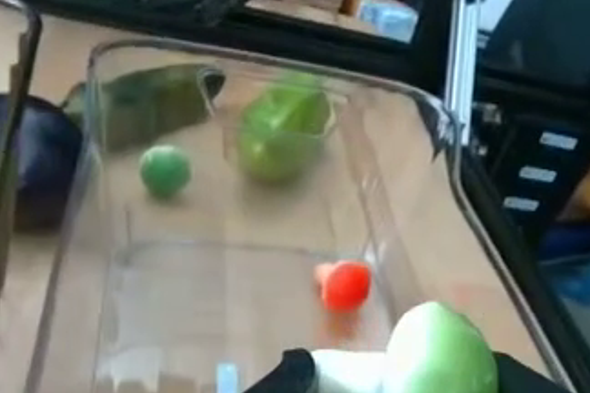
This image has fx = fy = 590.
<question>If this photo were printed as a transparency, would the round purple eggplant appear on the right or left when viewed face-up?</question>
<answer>left</answer>
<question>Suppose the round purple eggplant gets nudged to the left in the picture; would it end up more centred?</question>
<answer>no</answer>
